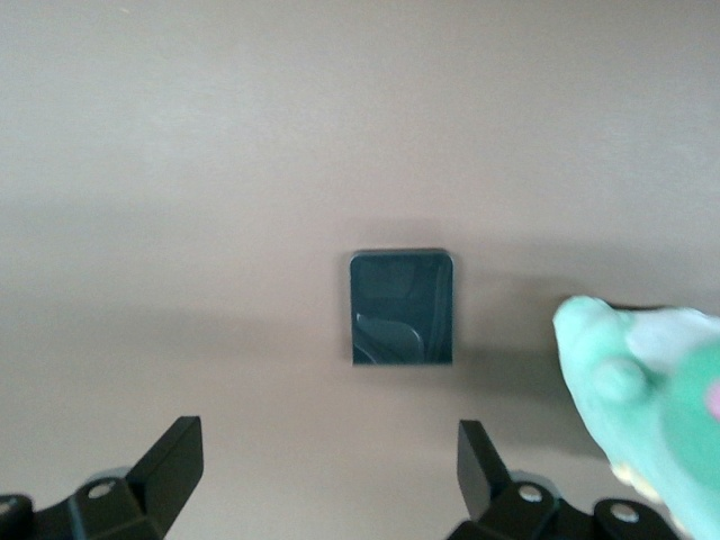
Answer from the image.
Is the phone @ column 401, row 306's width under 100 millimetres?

Yes.

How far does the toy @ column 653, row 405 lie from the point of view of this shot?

8.3 inches.

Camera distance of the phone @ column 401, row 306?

12.5 inches.

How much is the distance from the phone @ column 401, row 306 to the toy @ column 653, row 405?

6.3 inches.

